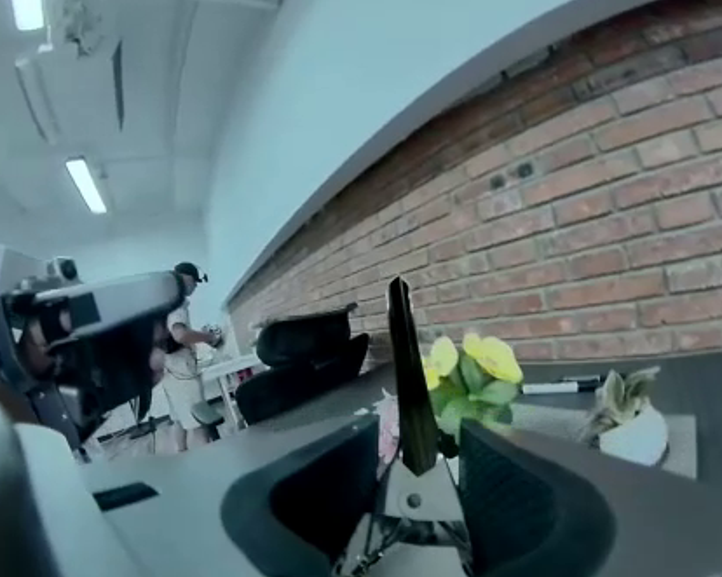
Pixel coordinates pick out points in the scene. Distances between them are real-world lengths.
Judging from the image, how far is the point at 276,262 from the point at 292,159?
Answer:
approximately 0.874 metres
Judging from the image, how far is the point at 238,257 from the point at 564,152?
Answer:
approximately 2.269 metres
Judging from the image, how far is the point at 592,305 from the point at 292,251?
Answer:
approximately 1.451 metres
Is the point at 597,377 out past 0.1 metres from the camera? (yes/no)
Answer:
yes
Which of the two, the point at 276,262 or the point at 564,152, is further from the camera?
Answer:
the point at 276,262
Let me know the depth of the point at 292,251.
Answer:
approximately 1.540 metres
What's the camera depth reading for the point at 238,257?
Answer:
approximately 2.160 metres
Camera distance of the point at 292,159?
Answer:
approximately 1.058 metres
